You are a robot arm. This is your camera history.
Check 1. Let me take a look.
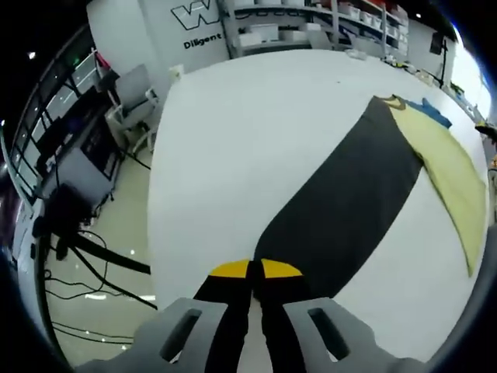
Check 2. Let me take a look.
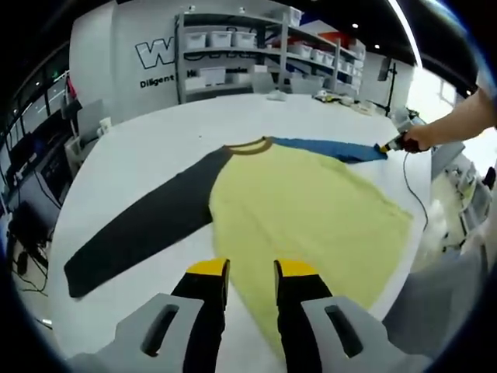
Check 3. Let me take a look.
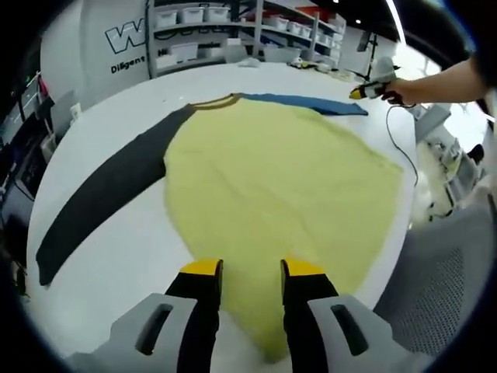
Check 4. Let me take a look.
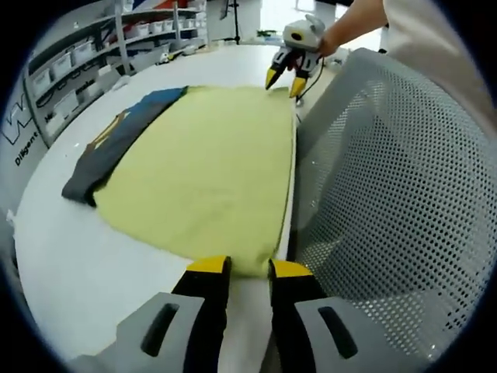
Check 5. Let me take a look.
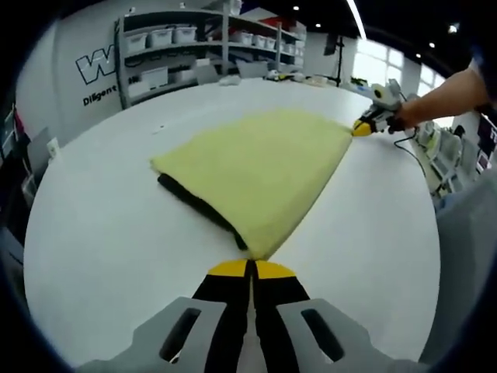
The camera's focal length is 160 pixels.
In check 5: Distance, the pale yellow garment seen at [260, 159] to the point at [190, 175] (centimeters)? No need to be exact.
9
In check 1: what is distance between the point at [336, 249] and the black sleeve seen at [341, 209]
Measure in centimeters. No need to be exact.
4
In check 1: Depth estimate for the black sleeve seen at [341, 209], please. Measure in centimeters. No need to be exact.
16
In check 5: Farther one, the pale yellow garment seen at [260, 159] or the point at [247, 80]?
point at [247, 80]
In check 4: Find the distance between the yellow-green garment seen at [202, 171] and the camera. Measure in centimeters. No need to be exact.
18
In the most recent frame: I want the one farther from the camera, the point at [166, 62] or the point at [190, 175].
point at [166, 62]
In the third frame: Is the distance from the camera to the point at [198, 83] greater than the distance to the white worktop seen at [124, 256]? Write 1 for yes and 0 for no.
1
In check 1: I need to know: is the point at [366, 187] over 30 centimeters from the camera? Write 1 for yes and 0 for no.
0
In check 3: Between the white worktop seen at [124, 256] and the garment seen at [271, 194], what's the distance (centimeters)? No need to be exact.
18
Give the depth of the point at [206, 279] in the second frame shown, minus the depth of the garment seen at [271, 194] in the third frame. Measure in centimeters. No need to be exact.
-10
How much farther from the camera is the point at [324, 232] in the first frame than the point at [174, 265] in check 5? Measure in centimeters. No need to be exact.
3
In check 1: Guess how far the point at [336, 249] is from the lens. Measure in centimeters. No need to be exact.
13
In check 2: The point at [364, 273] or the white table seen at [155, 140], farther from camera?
white table seen at [155, 140]
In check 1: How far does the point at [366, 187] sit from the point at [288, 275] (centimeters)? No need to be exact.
15
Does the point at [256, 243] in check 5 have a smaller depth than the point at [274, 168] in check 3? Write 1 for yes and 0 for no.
1
